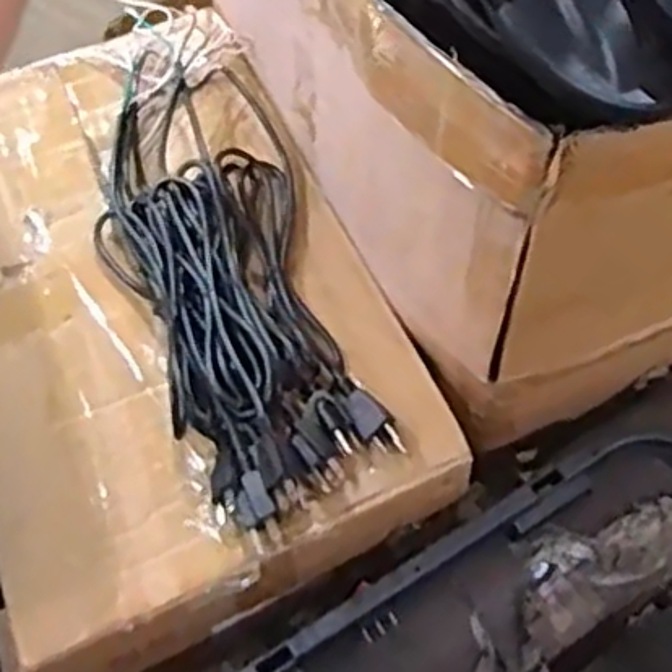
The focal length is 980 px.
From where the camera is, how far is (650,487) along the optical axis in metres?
0.77

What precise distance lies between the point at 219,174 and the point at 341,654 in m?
0.40

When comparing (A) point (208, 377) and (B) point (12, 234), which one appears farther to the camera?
(B) point (12, 234)

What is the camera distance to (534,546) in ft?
2.48

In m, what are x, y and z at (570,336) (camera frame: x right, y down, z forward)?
(0.168, -0.001, 0.715)

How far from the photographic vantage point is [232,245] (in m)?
0.80

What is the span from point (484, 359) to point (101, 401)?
296mm

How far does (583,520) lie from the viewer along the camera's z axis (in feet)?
2.49

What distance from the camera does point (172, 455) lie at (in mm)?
735

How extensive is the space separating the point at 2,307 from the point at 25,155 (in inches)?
6.35

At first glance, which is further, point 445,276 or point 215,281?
point 215,281

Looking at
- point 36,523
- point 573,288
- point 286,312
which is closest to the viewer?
point 573,288

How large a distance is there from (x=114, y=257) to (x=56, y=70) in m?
0.24

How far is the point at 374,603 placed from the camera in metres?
0.72

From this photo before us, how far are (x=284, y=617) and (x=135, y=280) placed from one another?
291mm

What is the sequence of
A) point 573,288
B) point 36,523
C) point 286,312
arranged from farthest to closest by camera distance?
point 286,312, point 36,523, point 573,288

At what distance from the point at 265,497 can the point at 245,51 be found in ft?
1.45

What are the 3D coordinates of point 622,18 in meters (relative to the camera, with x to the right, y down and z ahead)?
(0.146, -0.162, 0.487)

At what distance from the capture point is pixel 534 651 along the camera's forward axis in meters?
0.76

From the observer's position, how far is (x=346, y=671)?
717mm

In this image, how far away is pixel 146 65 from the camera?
0.91 meters

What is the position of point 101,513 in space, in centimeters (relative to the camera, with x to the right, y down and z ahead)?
(-17.0, 12.6, 72.3)

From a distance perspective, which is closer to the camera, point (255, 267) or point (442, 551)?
point (442, 551)
